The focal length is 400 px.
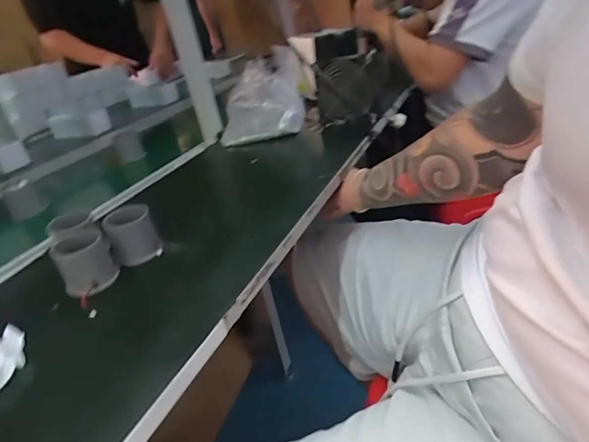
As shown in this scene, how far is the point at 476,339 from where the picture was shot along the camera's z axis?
0.36 meters

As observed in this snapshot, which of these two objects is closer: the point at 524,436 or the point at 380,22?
the point at 524,436

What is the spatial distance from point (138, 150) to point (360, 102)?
48.4cm

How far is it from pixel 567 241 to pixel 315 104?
2.526ft

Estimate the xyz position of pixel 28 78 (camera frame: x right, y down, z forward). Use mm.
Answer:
(-816, -435, 1234)

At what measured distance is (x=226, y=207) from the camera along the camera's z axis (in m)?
0.76

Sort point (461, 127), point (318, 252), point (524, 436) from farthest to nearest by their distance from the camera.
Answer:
1. point (318, 252)
2. point (461, 127)
3. point (524, 436)

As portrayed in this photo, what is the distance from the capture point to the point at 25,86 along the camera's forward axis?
126.1cm

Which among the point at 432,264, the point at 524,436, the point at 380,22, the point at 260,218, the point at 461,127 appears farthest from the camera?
the point at 380,22

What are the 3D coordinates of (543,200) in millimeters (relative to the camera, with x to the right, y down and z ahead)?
(178, -15, 288)

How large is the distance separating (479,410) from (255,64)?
720 millimetres

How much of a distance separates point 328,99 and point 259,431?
0.75 m

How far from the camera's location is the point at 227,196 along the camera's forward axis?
2.484 feet

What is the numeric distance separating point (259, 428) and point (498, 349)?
733 millimetres

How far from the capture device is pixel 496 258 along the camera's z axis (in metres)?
0.35

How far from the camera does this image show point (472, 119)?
416 mm

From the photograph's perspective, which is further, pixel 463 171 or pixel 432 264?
pixel 432 264

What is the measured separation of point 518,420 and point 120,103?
1.39 m

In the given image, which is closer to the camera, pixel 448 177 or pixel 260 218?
pixel 448 177

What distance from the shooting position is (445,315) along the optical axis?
1.334 feet

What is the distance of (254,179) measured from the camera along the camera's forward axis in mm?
770

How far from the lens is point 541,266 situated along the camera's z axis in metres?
0.29

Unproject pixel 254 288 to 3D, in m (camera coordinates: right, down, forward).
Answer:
(-0.042, 0.071, 0.423)
